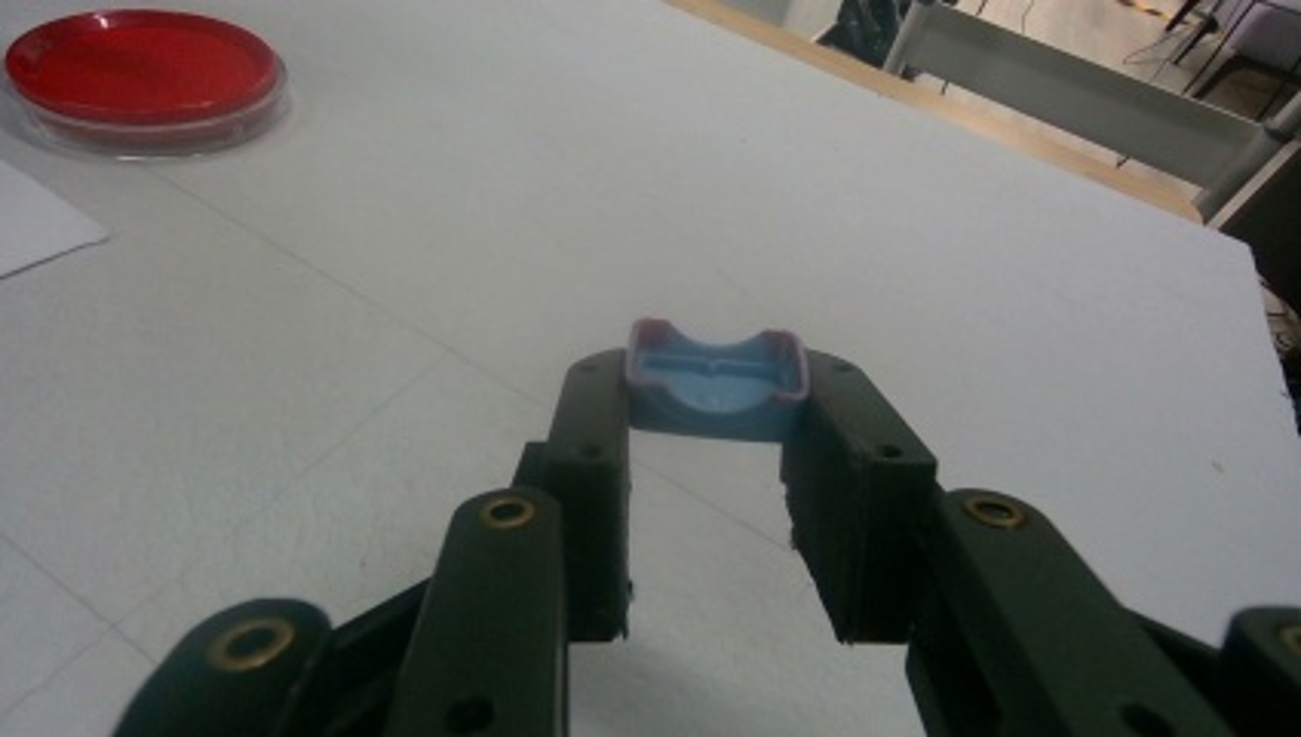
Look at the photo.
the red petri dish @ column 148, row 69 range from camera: 222 millimetres
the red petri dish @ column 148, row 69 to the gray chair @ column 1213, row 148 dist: 1887 millimetres
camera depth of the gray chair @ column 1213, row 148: 1439 millimetres
